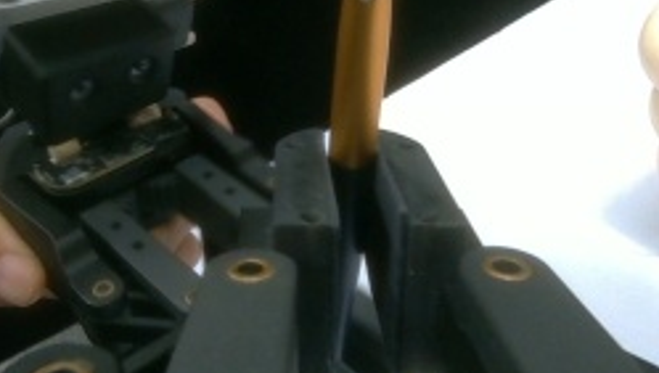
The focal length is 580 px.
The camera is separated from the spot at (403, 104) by 0.49 m.
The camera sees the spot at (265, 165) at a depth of 0.18 m.
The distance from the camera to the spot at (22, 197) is 0.16 m.
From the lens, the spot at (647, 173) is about 0.32 m away.
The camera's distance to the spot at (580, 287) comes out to 0.28 m.
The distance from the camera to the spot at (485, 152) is 0.39 m.
